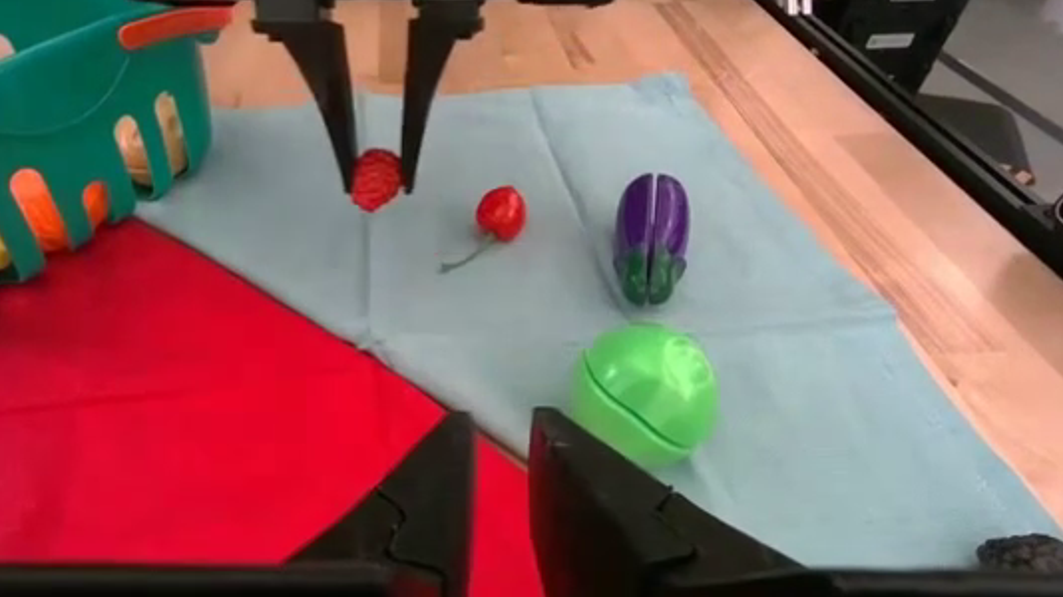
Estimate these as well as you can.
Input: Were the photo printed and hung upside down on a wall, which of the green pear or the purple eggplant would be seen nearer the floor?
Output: The purple eggplant
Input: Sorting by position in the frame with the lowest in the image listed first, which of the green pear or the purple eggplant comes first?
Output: The green pear
